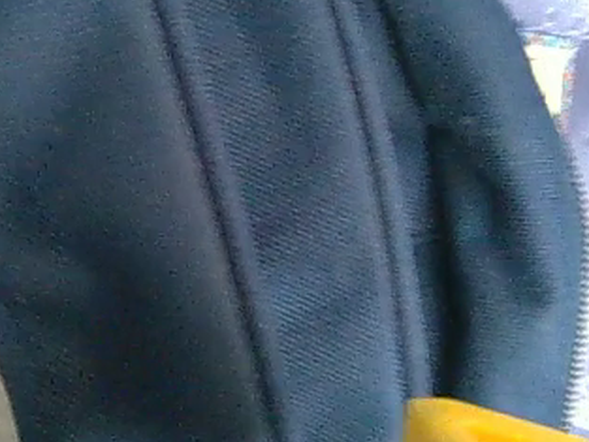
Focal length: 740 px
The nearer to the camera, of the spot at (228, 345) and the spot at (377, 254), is the spot at (228, 345).
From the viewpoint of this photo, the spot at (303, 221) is 111 mm away.
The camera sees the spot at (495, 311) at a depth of 135 mm.
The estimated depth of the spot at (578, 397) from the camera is 173 mm.
